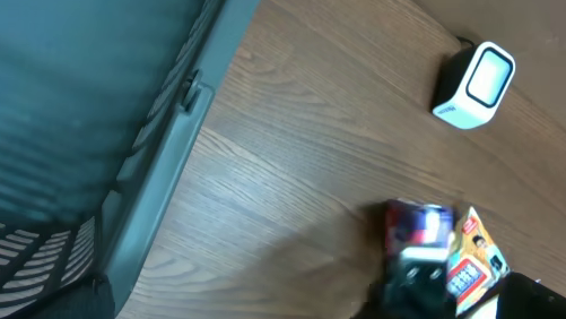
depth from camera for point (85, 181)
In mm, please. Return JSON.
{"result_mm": 391}
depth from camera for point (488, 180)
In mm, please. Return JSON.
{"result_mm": 661}
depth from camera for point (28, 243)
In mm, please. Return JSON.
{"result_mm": 316}
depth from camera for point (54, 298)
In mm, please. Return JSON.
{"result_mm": 75}
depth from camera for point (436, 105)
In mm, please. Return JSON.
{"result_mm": 608}
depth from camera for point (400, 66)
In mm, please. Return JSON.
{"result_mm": 605}
